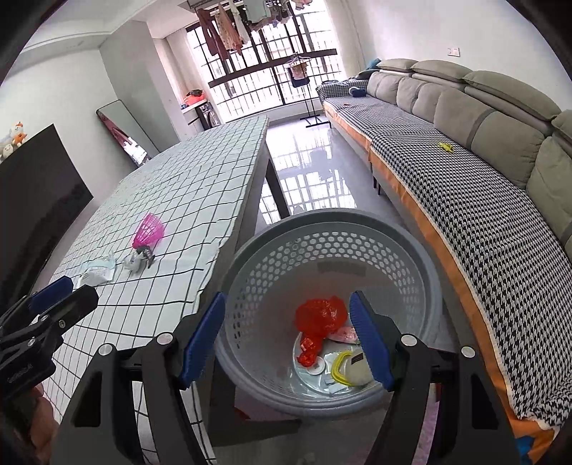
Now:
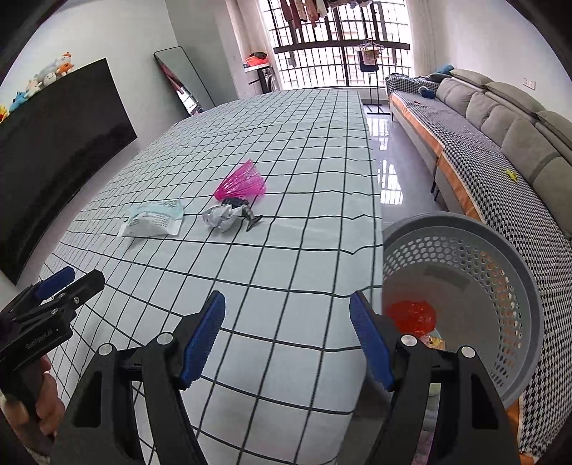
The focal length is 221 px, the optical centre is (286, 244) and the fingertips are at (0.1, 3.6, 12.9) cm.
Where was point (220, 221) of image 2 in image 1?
[130, 265]
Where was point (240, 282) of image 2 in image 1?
[140, 304]
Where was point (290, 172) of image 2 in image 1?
[182, 215]
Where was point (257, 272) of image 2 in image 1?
[150, 295]
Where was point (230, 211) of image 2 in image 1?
[135, 256]
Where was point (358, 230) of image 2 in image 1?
[209, 251]
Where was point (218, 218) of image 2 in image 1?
[129, 263]
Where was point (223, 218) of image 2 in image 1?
[131, 262]
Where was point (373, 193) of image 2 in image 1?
[232, 216]
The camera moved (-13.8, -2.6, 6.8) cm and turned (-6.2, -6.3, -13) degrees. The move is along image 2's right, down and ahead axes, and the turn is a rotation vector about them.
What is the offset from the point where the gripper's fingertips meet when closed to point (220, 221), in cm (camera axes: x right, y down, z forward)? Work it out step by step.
Same point in image 1: (130, 265)
Lens distortion: too large to triangulate
Estimated depth ~ 24.2 cm
Right of the camera ~ -7.6 cm
Down from the camera ~ -2.5 cm
Offset = (right, down, depth) - fingertips = (-7.6, -2.5, 24.2) - (0.1, 3.6, 12.9) = (-7.7, -6.1, 11.3) cm
Would the fingertips close on that exact spot? no
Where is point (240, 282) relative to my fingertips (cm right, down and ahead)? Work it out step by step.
Same point in image 1: (140, 304)
Lens distortion: too large to triangulate
Estimated depth ~ 20.4 cm
Right of the camera ~ -4.5 cm
Down from the camera ~ 3.7 cm
Offset = (right, down, depth) - fingertips = (-4.5, 3.7, 20.4) - (0.1, 3.6, 12.9) = (-4.6, 0.1, 7.5) cm
Would the fingertips close on that exact spot? no
